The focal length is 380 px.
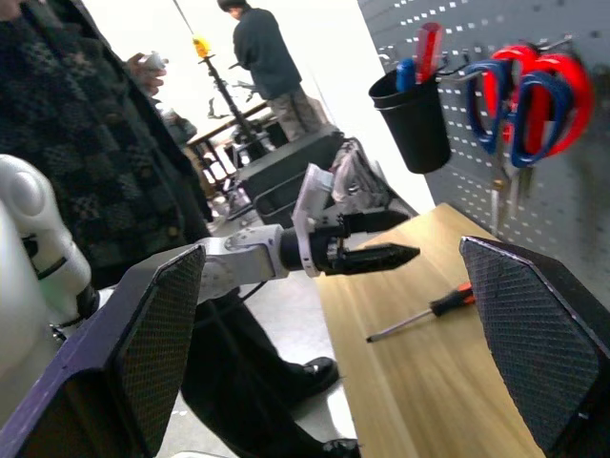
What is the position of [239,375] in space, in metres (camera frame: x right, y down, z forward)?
(-0.143, 0.342, 0.875)

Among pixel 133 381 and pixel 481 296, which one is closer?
pixel 133 381

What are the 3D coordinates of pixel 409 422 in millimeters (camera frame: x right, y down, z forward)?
(113, 203, 392)

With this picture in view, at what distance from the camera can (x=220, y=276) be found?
0.445 metres

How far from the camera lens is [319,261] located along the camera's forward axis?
41.5 centimetres

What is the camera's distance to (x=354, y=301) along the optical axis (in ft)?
2.006

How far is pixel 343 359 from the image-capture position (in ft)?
1.692

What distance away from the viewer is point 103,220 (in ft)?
1.863

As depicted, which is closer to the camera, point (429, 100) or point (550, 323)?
point (550, 323)

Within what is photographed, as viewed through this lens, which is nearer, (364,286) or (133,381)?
(133,381)

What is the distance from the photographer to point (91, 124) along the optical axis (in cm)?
56.4

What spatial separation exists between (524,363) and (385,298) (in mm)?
514

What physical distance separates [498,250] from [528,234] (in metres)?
0.465

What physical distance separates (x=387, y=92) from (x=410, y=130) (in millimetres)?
54

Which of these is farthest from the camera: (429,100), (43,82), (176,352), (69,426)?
(43,82)

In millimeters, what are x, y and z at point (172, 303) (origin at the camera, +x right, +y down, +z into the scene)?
(-27, 16, 79)

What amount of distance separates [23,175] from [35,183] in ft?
0.040

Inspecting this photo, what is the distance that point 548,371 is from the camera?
70mm

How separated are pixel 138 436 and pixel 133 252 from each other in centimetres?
57.0

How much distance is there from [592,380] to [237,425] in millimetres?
953

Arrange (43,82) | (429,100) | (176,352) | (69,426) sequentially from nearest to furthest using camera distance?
(69,426) < (176,352) < (429,100) < (43,82)

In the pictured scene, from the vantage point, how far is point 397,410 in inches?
16.16

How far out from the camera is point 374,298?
59.1 cm
